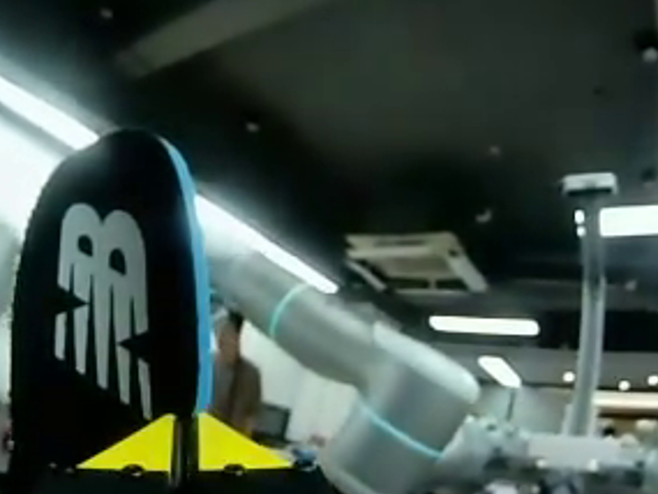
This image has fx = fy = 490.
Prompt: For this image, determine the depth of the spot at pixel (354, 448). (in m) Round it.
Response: 0.5 m

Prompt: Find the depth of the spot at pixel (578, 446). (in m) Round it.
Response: 0.7 m

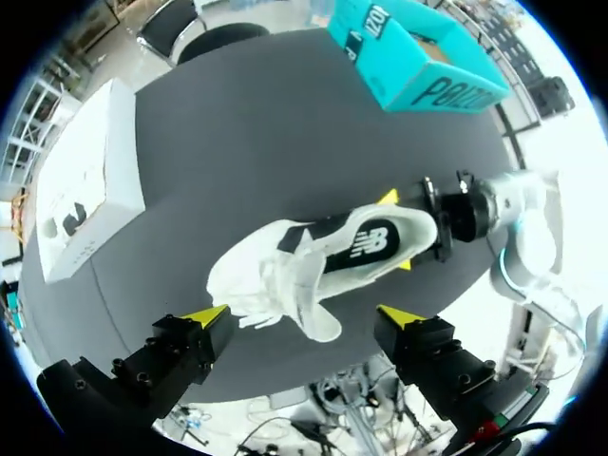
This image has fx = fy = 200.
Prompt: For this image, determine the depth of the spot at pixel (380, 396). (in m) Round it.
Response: 0.8 m

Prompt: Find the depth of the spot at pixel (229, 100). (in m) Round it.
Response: 0.3 m

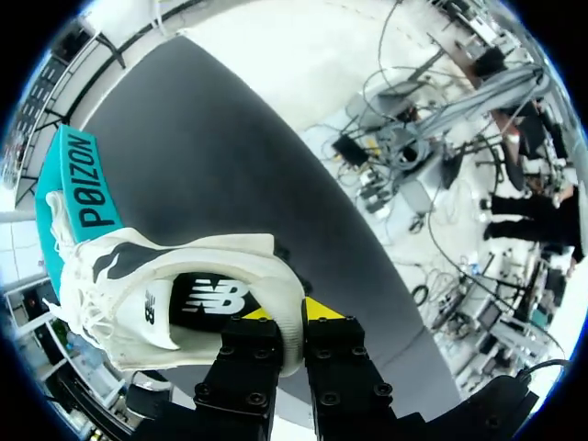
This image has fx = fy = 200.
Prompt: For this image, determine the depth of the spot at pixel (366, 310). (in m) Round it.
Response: 0.4 m

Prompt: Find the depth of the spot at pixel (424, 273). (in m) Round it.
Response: 1.2 m

